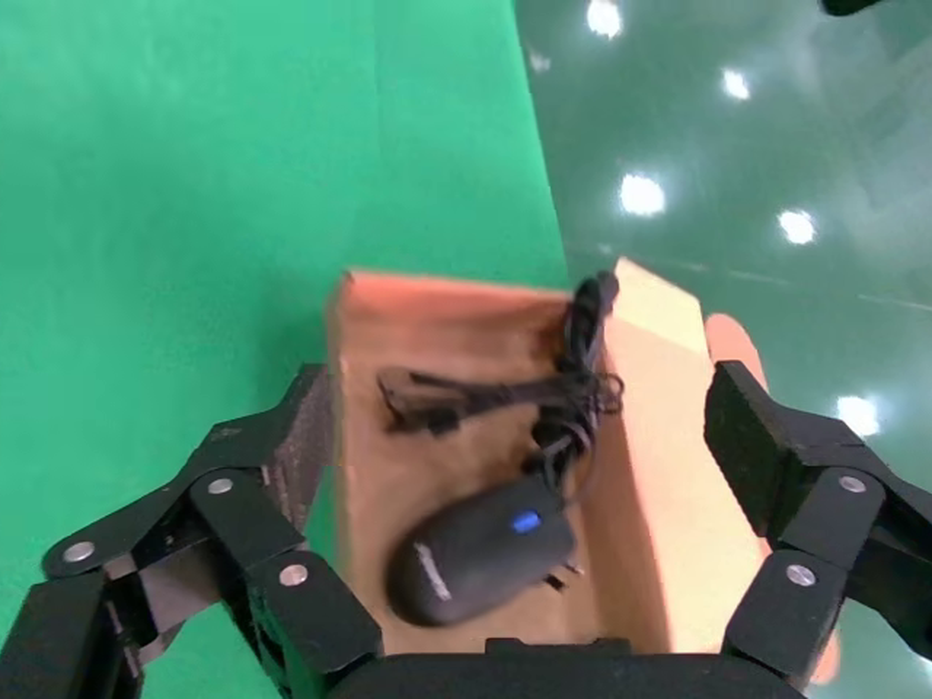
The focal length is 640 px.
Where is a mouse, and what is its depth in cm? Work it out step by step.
Pixel: (485, 549)
Endpoints: (388, 595), (563, 514)
Span in pixels = sqrt((563 - 388)**2 + (595 - 514)**2) = 193 px
Real span ~ 11.5 cm
Distance from the camera = focal length * real span / span in pixels = 640 * 11.5 / 193 = 38.1 cm
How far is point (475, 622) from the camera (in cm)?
36.4
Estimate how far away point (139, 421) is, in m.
0.33
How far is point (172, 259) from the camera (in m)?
0.37
